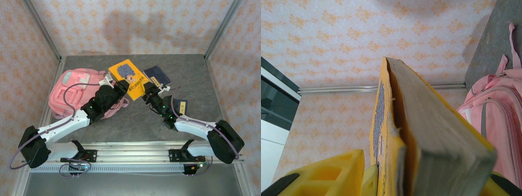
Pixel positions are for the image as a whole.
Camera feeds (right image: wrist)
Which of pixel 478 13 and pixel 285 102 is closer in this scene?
pixel 478 13

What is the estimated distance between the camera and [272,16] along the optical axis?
0.54 metres

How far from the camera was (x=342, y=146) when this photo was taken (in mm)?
782

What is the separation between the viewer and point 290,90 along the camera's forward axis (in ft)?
7.42

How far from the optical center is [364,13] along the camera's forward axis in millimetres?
525

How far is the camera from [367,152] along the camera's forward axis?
29.60 inches

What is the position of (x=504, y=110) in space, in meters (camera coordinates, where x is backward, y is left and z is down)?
(-0.280, -0.198, 0.024)

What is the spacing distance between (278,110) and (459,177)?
282.4 centimetres

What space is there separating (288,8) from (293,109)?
8.079 feet

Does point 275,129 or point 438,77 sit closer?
point 438,77

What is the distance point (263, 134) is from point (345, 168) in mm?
2383

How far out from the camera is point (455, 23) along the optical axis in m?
0.54

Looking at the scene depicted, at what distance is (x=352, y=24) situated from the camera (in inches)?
22.19

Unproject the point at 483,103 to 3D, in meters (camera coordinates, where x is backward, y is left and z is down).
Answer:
(-0.337, -0.192, 0.014)

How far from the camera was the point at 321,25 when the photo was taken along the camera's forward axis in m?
0.57

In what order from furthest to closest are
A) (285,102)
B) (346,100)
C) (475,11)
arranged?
(285,102) → (346,100) → (475,11)

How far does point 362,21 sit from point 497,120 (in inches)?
19.74
